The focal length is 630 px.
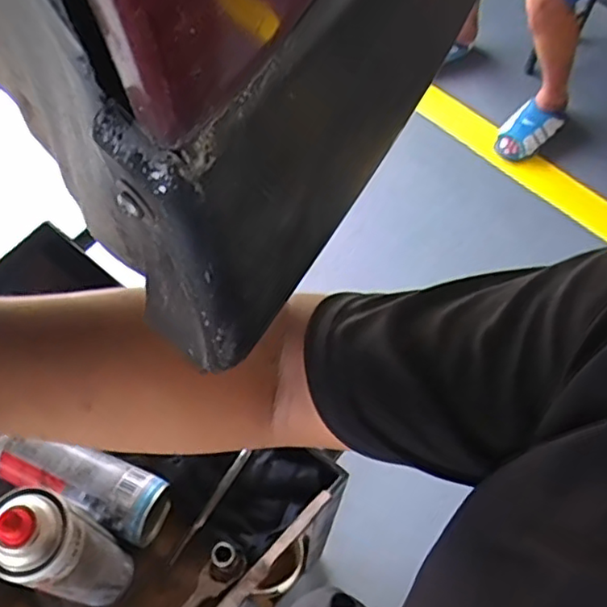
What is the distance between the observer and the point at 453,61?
1.976 m

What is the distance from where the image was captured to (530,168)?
5.709 ft

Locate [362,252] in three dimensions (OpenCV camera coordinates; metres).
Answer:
(0.158, -0.136, 1.777)

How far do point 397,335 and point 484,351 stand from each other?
0.041 metres

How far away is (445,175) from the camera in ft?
5.426

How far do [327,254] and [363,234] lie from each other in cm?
11.2

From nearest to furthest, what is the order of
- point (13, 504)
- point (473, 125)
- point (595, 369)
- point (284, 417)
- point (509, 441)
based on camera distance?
1. point (595, 369)
2. point (509, 441)
3. point (284, 417)
4. point (13, 504)
5. point (473, 125)

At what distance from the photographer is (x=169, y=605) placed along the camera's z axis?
562mm

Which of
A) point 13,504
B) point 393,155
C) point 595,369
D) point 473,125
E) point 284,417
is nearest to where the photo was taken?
point 595,369

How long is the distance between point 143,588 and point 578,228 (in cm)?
150.7

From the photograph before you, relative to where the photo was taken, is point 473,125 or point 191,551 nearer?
point 191,551

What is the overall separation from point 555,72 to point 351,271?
708mm

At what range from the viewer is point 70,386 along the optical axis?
0.295 meters

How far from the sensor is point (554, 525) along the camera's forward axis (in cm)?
23.1

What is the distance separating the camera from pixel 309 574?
1.252 metres

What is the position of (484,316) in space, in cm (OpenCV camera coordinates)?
(8.2, 0.7, 29.9)

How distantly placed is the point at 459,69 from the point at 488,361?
1.916 meters

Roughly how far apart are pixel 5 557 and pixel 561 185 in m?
1.670

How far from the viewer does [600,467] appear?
0.227 metres

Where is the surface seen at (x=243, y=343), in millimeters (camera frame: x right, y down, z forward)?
(-19, 13, 198)

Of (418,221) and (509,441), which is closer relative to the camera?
(509,441)

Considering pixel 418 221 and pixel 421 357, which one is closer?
pixel 421 357

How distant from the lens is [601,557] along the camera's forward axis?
21.4 cm
